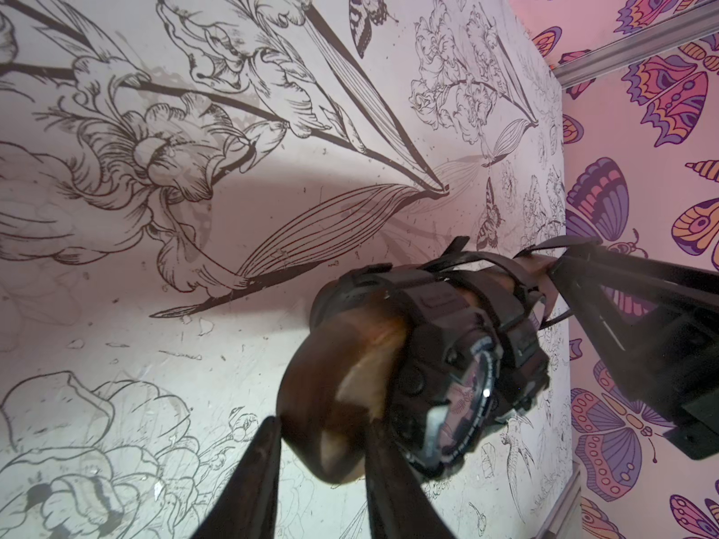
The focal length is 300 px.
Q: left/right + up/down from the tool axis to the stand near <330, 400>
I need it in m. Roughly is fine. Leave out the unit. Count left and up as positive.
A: 0.00, 0.02
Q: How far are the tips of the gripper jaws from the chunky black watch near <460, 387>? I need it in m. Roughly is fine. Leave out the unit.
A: 0.04
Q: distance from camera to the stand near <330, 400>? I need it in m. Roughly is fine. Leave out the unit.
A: 0.08
